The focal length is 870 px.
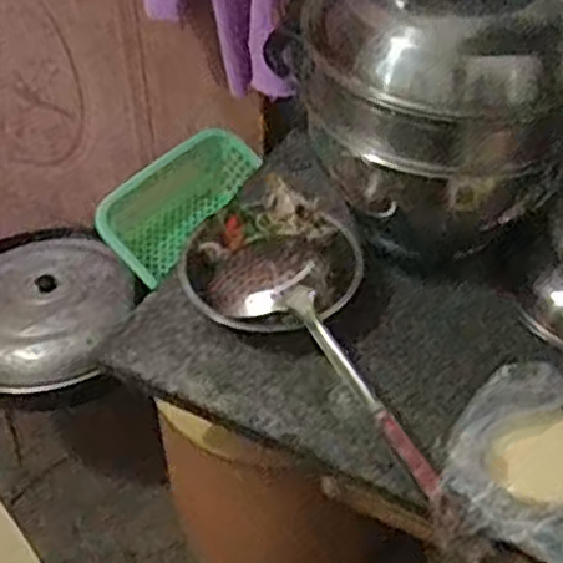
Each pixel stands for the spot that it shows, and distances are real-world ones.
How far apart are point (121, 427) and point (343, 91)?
88.7cm

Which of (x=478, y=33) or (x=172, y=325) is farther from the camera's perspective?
(x=172, y=325)

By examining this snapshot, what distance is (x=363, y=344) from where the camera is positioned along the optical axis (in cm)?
92.5

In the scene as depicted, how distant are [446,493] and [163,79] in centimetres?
73.3

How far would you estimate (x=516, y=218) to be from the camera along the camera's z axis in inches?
37.59

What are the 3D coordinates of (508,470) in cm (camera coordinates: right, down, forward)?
(22.3, 18.5, 85.1)

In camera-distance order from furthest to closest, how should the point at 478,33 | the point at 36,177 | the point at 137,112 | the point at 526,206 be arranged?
the point at 36,177
the point at 137,112
the point at 526,206
the point at 478,33

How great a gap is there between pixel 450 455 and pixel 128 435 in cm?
86.6

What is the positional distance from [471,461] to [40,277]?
0.818 metres

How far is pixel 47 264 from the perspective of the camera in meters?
1.411

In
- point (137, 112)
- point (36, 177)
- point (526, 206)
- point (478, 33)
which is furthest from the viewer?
point (36, 177)

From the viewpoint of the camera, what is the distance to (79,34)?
125.1 centimetres

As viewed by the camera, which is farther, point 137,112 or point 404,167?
point 137,112

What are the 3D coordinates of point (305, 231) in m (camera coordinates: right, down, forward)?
(0.028, -0.058, 0.994)

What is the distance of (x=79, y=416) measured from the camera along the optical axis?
1.553 meters

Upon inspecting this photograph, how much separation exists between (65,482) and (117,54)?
0.774 meters

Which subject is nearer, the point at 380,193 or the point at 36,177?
the point at 380,193

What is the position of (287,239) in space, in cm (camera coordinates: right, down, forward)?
(0.7, -4.6, 96.9)

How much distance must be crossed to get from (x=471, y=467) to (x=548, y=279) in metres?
0.274

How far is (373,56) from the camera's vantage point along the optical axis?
838 mm

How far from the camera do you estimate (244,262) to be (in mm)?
969

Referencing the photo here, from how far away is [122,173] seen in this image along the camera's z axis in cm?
143.6

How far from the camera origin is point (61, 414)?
154.7cm
